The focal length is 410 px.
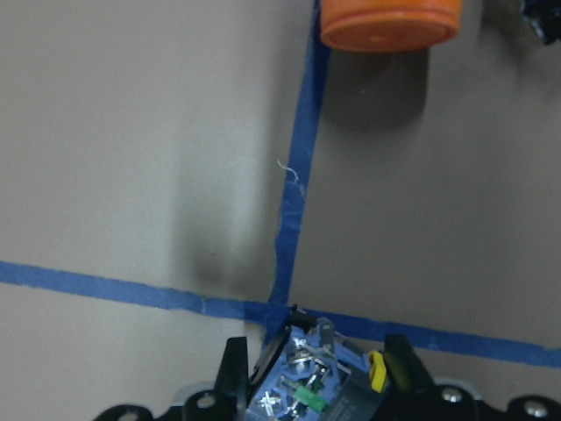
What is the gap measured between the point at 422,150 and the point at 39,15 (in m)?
0.167

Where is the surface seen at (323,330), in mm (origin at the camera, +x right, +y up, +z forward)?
(15, -43, 149)

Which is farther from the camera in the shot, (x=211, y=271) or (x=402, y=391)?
(x=211, y=271)

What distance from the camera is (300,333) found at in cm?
15.1

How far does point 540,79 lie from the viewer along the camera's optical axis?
16.5 cm

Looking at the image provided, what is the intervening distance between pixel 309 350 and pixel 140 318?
0.283 ft

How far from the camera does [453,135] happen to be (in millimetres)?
169

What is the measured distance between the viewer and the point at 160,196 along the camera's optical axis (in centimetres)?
17.5

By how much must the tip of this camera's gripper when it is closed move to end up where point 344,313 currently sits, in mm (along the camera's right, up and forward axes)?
(15, 12, 22)

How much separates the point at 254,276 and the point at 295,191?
0.042m

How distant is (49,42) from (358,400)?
0.176m

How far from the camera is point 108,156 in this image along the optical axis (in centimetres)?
17.3

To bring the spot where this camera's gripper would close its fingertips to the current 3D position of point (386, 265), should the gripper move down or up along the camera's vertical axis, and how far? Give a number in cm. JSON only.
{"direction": "up", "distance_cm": 3.4}

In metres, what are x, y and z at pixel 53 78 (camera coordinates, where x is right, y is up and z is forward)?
(-0.095, 0.055, 0.168)

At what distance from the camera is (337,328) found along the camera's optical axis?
0.183m

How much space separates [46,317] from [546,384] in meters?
0.230

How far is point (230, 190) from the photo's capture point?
17.4 cm

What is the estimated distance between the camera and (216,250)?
17.8cm

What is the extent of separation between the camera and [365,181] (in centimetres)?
17.3

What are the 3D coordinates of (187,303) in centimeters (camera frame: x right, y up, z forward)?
(-4.3, -4.1, 18.3)

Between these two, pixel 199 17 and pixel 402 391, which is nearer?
pixel 402 391

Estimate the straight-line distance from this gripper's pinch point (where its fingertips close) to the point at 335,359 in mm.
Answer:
27

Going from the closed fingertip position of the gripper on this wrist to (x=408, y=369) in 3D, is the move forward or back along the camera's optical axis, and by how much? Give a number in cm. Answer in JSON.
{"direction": "back", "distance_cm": 4.1}

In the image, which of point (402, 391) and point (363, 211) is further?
point (363, 211)

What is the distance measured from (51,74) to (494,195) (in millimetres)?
192
